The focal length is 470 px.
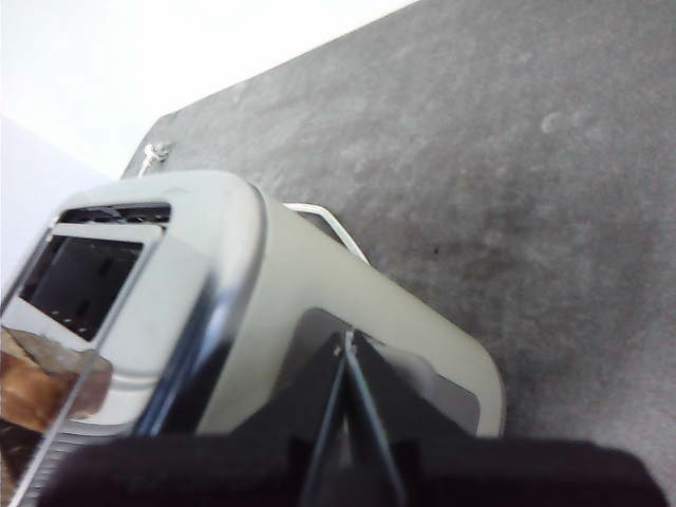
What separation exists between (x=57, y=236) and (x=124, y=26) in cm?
63.3

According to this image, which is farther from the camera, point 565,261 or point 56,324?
point 565,261

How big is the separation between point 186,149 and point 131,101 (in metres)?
0.210

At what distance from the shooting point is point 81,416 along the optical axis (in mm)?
138

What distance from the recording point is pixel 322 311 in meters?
0.147

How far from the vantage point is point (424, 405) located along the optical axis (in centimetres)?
9.0

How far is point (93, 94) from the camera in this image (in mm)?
923

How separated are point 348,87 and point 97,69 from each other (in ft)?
1.864

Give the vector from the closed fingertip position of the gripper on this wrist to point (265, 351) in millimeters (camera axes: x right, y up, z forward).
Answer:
(-23, 2, 8)

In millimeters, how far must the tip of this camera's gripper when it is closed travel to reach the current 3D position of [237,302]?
34

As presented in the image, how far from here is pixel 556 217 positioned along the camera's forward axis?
27.9cm

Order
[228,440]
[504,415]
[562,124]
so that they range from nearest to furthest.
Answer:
[228,440], [504,415], [562,124]

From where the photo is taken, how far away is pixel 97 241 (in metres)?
0.204

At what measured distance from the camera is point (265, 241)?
13.9 cm

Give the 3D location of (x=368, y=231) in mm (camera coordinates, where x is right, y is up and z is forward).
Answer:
(18, 16, 387)

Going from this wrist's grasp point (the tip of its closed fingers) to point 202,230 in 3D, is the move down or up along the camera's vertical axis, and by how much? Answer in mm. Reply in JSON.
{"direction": "up", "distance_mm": 36}

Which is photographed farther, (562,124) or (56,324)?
(562,124)

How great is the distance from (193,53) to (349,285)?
0.709 m

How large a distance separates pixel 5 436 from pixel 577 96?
34.4 centimetres

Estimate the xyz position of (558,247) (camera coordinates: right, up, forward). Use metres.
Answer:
(0.119, 0.002, 0.269)

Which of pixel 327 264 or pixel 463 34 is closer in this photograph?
pixel 327 264

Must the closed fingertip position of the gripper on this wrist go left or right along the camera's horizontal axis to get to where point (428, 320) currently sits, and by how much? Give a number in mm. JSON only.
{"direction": "right", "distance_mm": 33}

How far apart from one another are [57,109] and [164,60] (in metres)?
0.382

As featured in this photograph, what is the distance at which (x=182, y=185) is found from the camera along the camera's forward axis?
0.172 meters

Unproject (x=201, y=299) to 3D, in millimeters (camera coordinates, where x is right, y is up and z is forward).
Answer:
(-39, -13, 128)

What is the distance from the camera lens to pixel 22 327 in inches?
8.83

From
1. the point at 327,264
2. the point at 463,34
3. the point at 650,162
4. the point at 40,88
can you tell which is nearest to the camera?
the point at 327,264
